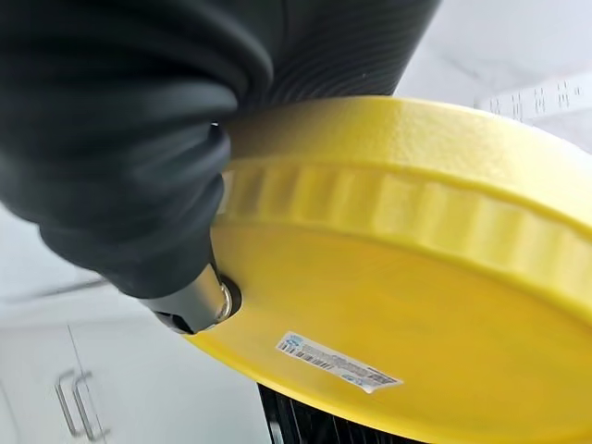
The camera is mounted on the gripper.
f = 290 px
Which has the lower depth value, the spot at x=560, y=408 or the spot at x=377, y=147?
The spot at x=377, y=147
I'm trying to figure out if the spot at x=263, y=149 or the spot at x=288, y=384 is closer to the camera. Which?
The spot at x=263, y=149
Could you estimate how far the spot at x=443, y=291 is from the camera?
3 in
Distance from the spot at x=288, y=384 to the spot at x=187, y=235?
7 in
